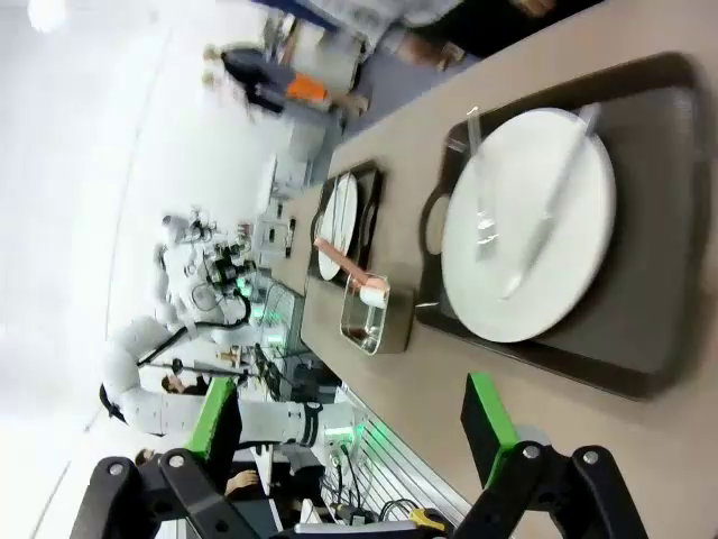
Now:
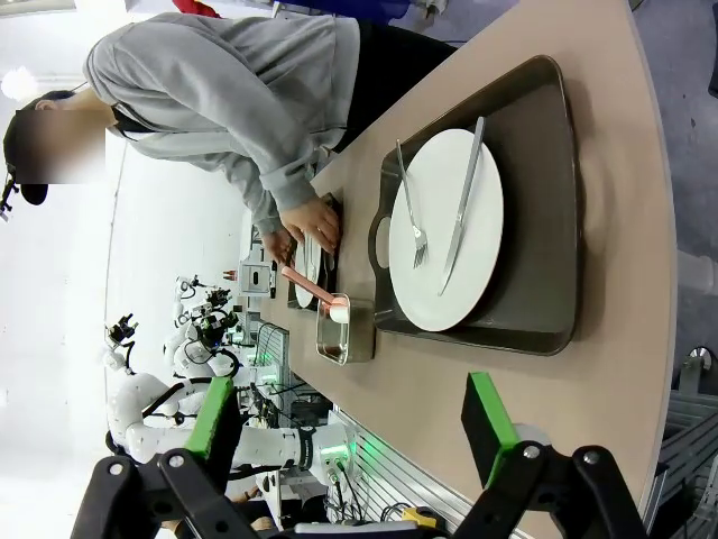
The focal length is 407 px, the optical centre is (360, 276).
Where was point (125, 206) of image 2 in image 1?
[146, 146]
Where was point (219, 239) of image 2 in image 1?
[238, 189]
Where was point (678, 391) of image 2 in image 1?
hidden
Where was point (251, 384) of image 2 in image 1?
[256, 345]
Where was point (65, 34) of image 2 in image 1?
out of view
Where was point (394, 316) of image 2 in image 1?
[439, 310]
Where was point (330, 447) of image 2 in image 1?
[335, 428]
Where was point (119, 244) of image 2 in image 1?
[136, 183]
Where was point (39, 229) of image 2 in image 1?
[57, 162]
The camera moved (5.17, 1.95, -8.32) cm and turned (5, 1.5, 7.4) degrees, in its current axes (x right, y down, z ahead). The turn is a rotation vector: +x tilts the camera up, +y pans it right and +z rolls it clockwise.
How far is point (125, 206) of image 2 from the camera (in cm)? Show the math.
Same point in image 1: (146, 146)
Lens distortion: too large to triangulate
Depth by eye ≈ 486.6 cm
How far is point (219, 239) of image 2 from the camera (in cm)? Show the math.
Same point in image 1: (238, 189)
Lens distortion: small
Corrected for the turn = (238, 189) rotated by (-5, -1.5, -7.4) degrees = (220, 242)
Parallax in y = 242 − 239 = 3 px, too small to triangulate
Depth by eye ≈ 546.9 cm
